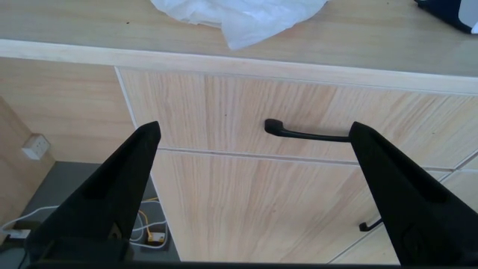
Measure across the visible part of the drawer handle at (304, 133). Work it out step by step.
Actual size: about 9.2 cm
Edges: (264, 125), (336, 141)
Apparent size = sqrt((336 - 264)^2 + (141 - 125)^2) = 74 px
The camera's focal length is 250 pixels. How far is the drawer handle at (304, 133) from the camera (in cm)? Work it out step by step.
Depth = focal length * actual size / apparent size = 250 * 9.2 / 74 = 31.1 cm
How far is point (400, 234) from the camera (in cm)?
8.8
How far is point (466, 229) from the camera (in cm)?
6.9
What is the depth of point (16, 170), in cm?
95.3
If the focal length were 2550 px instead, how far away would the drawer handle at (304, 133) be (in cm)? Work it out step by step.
Depth = focal length * actual size / apparent size = 2550 * 9.2 / 74 = 317.0 cm
